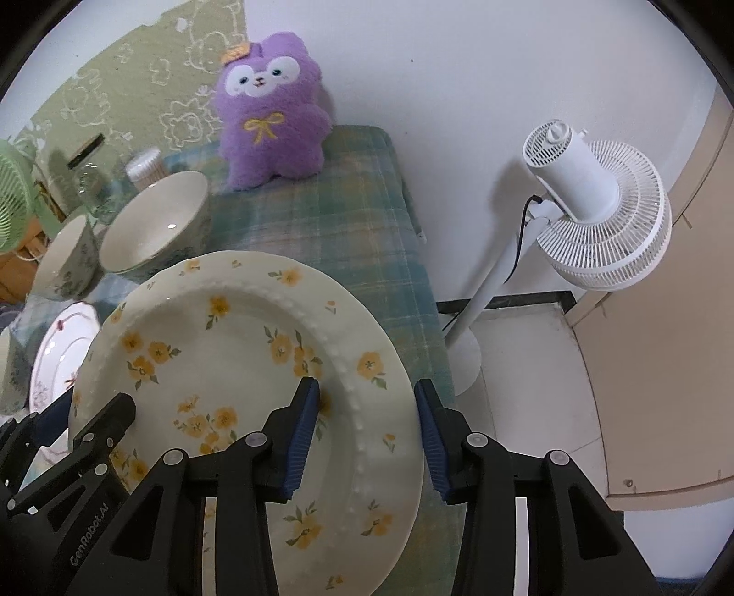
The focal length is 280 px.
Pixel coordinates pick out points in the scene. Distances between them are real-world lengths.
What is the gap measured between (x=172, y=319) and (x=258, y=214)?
0.571 feet

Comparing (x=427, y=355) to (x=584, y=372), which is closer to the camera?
(x=427, y=355)

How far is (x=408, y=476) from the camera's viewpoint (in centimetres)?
9.2

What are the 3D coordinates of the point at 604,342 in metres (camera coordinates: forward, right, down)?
(0.792, 0.918, 0.108)

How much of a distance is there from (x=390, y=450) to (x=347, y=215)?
228 mm

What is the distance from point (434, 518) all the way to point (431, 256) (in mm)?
651

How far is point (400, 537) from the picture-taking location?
0.261 ft

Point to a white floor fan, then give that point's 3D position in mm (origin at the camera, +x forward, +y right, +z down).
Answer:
(592, 215), at (309, 346, -151)

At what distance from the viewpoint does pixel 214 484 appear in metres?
0.060

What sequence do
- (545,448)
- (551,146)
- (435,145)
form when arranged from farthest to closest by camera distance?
(545,448) → (435,145) → (551,146)

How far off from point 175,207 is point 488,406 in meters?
0.989

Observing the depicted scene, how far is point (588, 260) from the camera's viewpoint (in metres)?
0.323

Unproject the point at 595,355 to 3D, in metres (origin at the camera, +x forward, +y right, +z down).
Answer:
(0.850, 0.923, 0.168)

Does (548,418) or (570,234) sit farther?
(548,418)

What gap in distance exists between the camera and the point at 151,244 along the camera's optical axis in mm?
222

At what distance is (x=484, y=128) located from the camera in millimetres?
389

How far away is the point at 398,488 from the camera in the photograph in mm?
90

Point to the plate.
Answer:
[220,348]

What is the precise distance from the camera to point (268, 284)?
0.453 ft
